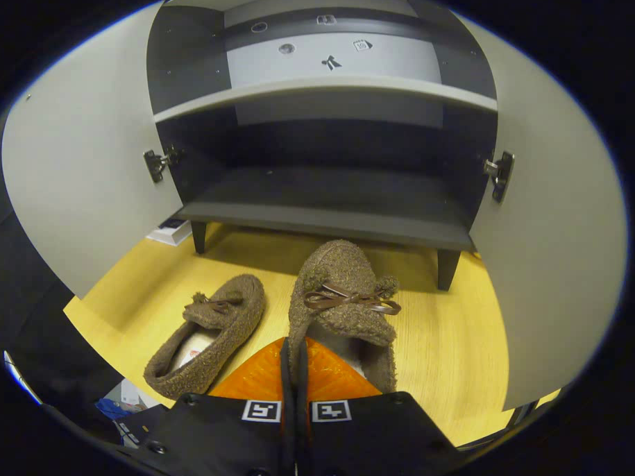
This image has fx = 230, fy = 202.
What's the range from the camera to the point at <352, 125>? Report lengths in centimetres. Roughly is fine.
I'd estimate 45 centimetres.
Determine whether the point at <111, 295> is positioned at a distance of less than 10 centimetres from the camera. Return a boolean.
false
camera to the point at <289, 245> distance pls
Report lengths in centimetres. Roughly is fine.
The camera is 42 centimetres from the point at <289, 245>.
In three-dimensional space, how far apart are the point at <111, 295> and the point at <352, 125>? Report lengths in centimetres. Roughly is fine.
Somewhere around 68 centimetres.
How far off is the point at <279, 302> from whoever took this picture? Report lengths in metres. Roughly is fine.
The camera is 0.31 metres from the point at <279, 302>.
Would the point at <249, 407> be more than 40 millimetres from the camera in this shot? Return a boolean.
true
